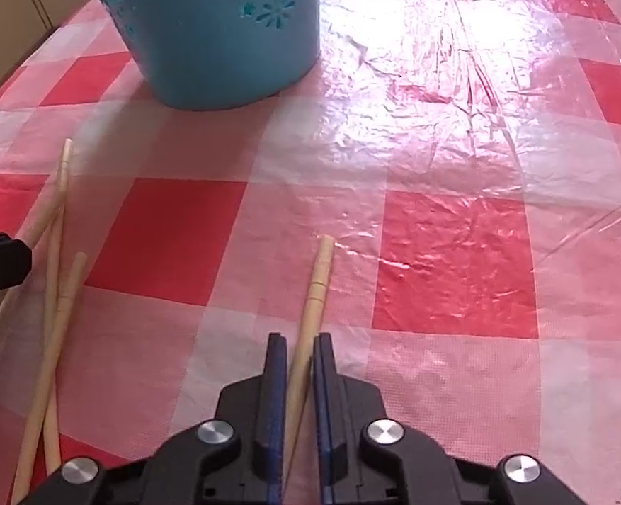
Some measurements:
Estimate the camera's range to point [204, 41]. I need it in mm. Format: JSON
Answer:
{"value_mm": 170}
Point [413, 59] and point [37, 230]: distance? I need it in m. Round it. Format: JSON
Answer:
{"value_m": 0.21}
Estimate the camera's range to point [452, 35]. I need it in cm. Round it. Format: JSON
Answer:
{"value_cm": 22}
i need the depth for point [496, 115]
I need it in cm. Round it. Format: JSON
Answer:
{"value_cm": 18}
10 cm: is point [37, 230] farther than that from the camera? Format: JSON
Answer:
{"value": true}
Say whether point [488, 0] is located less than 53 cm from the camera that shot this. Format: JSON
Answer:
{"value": true}
